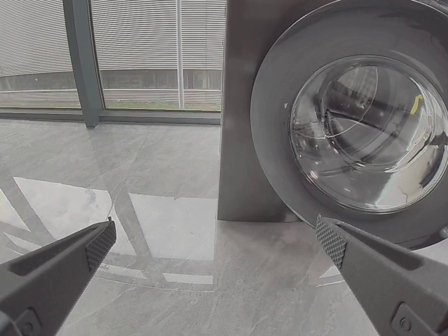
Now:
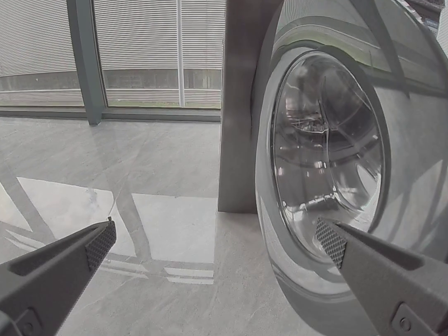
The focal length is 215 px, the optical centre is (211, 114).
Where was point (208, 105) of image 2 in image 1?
[208, 106]
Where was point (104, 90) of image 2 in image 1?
[101, 91]
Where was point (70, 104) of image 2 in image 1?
[67, 106]
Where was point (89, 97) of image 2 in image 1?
[86, 99]
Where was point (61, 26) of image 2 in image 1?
[59, 26]
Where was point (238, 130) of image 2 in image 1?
[238, 135]
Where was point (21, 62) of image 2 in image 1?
[19, 63]
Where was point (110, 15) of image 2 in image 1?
[110, 16]
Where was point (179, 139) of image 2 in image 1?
[178, 143]
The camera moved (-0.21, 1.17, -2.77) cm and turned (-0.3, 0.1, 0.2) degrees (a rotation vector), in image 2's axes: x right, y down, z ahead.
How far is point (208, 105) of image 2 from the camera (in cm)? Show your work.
Same point in image 1: (208, 106)
Lens distortion: small
Corrected for the turn = (208, 106) rotated by (0.3, -0.1, -0.2) degrees = (208, 105)
Disparity in x = 208 - 208 = 0 px, too small to triangulate
Estimated depth ~ 135.7 cm
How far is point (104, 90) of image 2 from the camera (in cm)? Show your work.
Same point in image 1: (101, 91)
Lens distortion: too large to triangulate
Estimated depth ~ 132.7 cm
